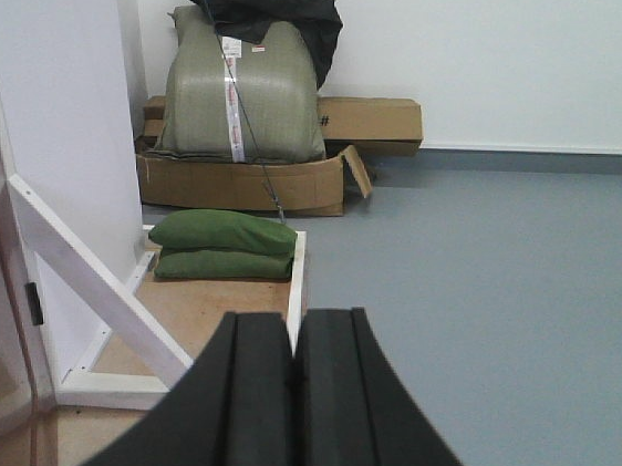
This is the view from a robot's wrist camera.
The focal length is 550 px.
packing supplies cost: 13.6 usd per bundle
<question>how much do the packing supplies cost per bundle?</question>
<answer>13.6 usd</answer>
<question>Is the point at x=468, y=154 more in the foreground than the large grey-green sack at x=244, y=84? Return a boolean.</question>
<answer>false</answer>
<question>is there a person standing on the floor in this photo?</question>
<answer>no, nobody's there</answer>
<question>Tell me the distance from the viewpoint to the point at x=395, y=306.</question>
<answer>1.72 m</answer>
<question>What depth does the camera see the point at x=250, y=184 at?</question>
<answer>2.14 m</answer>
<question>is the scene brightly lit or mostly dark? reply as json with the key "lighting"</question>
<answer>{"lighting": "brightly lit"}</answer>
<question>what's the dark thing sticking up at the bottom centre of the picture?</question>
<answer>the gripper's black fingers</answer>
